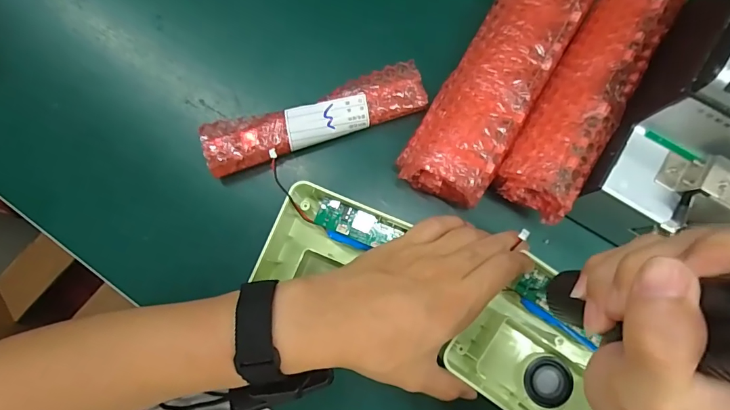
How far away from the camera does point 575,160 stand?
0.953ft

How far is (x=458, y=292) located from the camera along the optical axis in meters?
0.261

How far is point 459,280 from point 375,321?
0.061 m

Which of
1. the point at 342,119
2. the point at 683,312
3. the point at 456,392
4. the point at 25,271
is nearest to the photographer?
the point at 683,312

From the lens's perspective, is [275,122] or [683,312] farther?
[275,122]

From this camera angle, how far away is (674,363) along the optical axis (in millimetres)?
131

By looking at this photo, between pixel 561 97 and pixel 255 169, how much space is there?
0.257 m

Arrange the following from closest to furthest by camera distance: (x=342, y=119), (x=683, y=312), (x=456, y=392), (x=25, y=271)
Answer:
(x=683, y=312) → (x=456, y=392) → (x=342, y=119) → (x=25, y=271)

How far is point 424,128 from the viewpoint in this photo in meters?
0.337

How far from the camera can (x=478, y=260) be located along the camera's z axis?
278mm

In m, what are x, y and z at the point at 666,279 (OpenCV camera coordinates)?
(0.101, 0.025, 0.139)

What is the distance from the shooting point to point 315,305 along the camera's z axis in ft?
0.830

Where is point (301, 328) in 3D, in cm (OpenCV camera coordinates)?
(-3.8, 7.4, 24.7)

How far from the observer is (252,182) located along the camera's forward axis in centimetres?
37.2

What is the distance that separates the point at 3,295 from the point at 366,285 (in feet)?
2.693

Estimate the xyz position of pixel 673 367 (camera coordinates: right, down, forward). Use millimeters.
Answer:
(98, 51, 131)

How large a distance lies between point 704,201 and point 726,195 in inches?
0.44

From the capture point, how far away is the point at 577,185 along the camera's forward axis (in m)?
0.294

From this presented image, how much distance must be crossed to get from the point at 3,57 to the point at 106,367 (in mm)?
309

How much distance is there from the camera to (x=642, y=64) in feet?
1.012

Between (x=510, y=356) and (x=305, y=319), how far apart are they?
0.635ft

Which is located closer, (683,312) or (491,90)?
(683,312)

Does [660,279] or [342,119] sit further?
[342,119]
